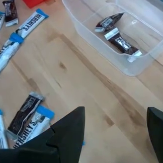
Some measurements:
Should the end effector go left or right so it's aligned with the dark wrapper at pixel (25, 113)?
Left
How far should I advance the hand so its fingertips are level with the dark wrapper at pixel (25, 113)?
15.0 cm
